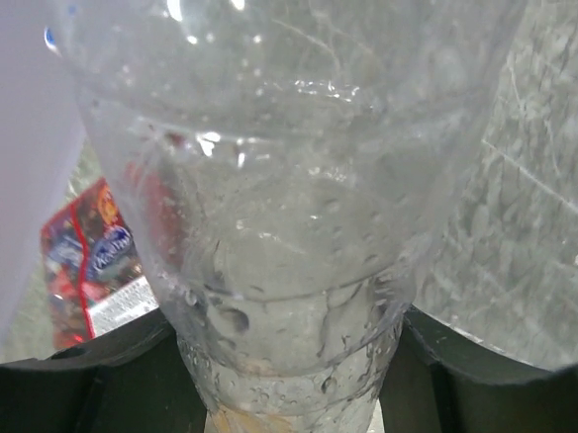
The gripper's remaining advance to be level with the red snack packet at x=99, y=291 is 121 millimetres.
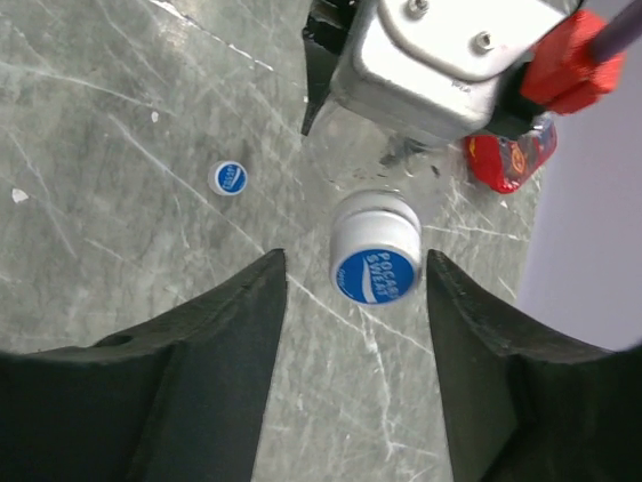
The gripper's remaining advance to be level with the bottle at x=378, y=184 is 25 millimetres.
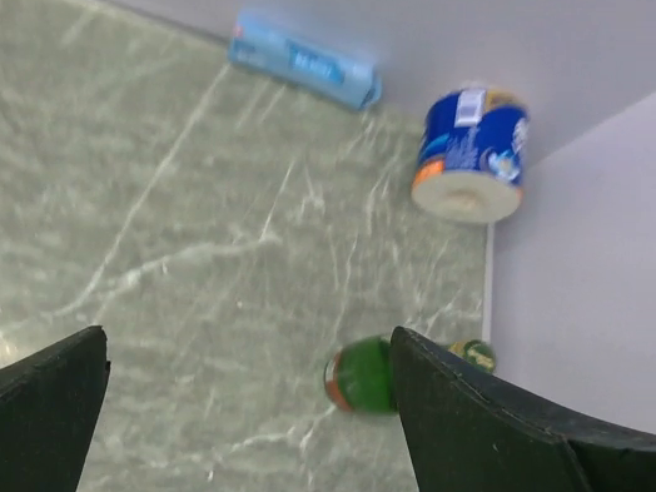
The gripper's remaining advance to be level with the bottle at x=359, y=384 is 110 millimetres.
